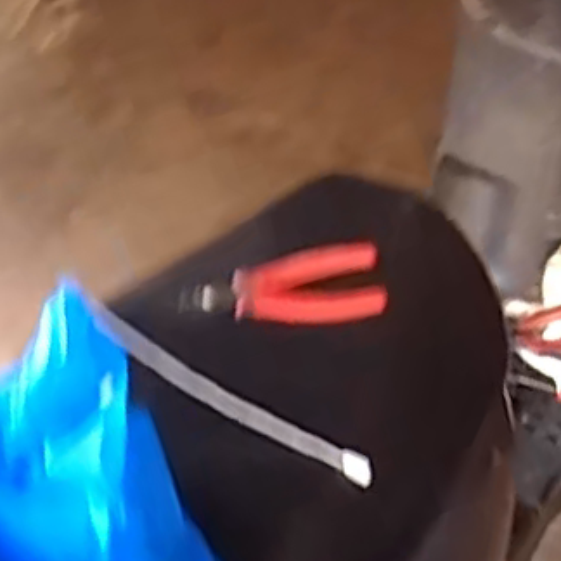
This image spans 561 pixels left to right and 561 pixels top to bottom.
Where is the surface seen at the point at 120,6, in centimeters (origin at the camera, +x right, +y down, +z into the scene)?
(-40.8, -70.1, 254.0)

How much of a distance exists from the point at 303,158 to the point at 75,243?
0.48m

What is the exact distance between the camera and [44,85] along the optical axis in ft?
7.60

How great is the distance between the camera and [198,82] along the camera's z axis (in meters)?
2.16

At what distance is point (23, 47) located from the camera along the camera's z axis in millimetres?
2369

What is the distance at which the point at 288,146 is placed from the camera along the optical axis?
1972 mm

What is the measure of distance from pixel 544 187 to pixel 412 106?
87.3 centimetres

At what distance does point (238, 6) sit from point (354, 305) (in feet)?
6.88

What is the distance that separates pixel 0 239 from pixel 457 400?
4.520 feet

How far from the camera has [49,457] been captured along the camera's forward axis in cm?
46.8

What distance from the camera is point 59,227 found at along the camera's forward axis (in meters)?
1.89

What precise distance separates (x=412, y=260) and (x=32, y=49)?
6.203 ft

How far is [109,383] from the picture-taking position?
49.9 cm

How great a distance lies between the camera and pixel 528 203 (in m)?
1.17

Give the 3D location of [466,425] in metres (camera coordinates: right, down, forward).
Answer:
(0.122, 0.095, 0.646)

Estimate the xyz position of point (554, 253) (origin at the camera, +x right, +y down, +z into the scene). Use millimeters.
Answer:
(325, -32, 1166)

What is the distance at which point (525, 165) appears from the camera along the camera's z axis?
3.783 ft
